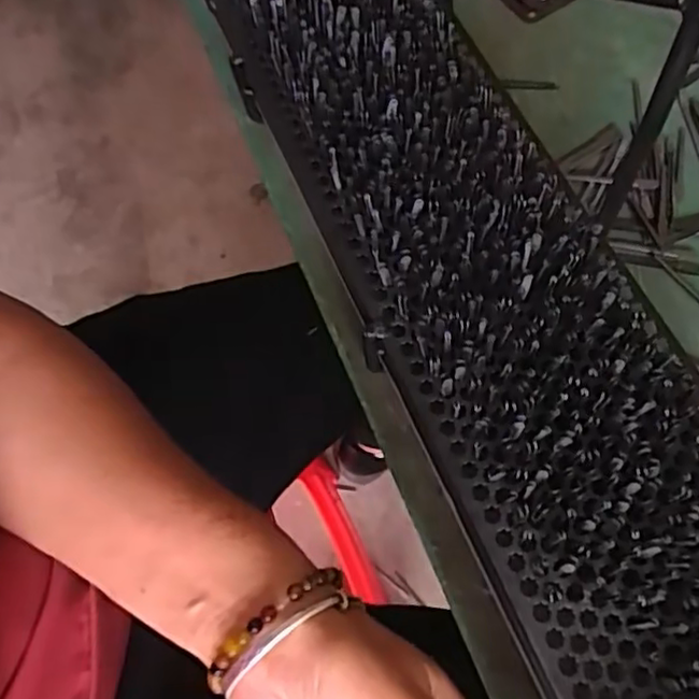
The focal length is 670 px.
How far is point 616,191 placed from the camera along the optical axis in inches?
13.02

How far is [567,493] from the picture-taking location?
1.018 ft

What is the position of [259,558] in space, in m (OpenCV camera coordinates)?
(-0.031, 0.081, 0.278)

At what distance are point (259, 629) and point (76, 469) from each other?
0.355 ft

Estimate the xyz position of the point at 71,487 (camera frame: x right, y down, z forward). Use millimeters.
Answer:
(-112, 56, 306)

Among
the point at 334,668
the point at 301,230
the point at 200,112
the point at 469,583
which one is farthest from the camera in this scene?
the point at 200,112

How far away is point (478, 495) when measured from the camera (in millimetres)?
317

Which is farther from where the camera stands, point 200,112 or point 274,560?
point 200,112

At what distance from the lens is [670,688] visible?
27.7 cm

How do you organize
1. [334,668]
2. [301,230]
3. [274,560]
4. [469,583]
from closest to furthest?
1. [334,668]
2. [274,560]
3. [469,583]
4. [301,230]

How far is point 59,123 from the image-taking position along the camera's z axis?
4.509ft

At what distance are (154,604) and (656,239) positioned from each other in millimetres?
365

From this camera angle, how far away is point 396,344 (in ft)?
1.16

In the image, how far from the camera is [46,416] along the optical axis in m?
0.32

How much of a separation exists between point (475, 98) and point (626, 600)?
0.28 meters

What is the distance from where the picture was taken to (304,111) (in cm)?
41.0

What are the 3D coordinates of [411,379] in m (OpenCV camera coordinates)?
(0.036, 0.014, 0.344)

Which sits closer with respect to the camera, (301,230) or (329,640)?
(329,640)

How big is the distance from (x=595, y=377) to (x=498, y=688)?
0.17 meters

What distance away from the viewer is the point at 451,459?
0.33 metres

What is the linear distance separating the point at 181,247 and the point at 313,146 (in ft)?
2.98

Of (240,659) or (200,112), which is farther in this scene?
(200,112)

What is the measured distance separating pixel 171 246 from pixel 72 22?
2.369ft
